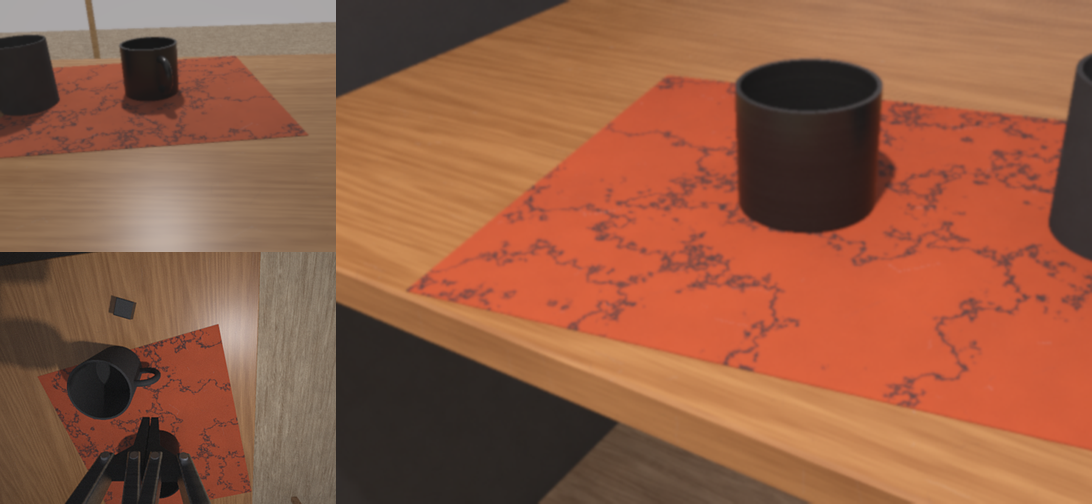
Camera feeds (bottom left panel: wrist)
What lateral correction lines the TCP up with the mug seen at (106, 383)? No need to be exact.
10 centimeters to the left

What lateral correction lines the TCP up with the block? No need to be exact.
5 centimeters to the left

What's the approach distance from the fingertips to the mug seen at (106, 383)? No need to be exact.
approx. 19 centimeters

Report the distance the block lies ahead of the fingertips along the gripper's heading. No need to be exact.
approx. 17 centimeters

